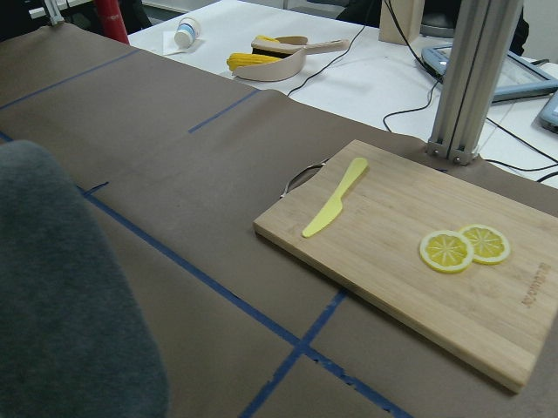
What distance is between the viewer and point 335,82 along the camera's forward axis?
1055 millimetres

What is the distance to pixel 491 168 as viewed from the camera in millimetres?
589

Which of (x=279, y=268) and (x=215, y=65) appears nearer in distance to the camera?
(x=279, y=268)

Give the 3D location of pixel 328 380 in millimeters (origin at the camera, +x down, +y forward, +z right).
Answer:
(163, 378, 45)

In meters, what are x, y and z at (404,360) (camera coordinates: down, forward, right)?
(0.148, 0.388, 0.120)

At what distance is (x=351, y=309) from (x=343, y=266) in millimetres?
50

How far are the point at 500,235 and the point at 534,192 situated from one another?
5.01 inches

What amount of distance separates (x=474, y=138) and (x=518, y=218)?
130mm

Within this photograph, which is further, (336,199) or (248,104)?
(248,104)

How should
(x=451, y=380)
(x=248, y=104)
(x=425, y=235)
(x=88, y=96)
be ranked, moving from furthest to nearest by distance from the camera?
(x=88, y=96) → (x=248, y=104) → (x=425, y=235) → (x=451, y=380)

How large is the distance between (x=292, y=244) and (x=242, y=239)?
0.233 ft

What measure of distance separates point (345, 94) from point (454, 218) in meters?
0.586

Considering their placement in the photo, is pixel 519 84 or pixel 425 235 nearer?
pixel 425 235

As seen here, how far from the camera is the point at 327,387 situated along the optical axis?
14.71 inches

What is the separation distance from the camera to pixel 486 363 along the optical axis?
367 mm

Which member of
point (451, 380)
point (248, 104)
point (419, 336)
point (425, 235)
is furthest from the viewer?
point (248, 104)

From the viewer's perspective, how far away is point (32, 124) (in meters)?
0.767

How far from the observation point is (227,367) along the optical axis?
0.393m

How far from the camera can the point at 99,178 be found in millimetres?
628

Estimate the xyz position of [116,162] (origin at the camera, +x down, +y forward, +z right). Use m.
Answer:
(-0.074, 0.660, -0.268)

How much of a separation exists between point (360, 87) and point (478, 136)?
1.676 ft

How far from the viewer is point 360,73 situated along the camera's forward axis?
3.543ft

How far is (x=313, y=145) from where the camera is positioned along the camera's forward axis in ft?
2.167
